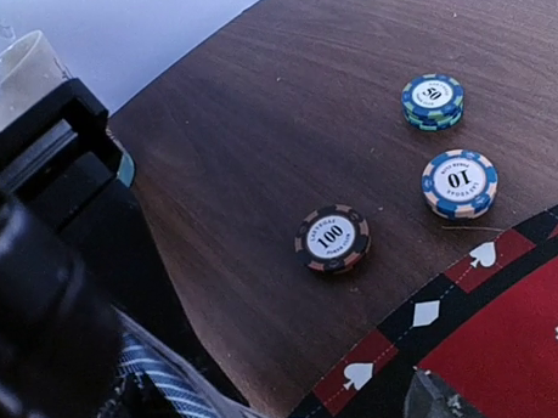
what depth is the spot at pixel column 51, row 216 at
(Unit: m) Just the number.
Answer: 0.081
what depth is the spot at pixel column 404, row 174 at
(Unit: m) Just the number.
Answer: 0.234
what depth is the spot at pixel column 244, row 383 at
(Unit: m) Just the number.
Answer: 0.197
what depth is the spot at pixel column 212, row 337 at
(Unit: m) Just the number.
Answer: 0.219
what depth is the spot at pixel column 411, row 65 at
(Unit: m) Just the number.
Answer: 0.284
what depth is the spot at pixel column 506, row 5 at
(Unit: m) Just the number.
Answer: 0.285
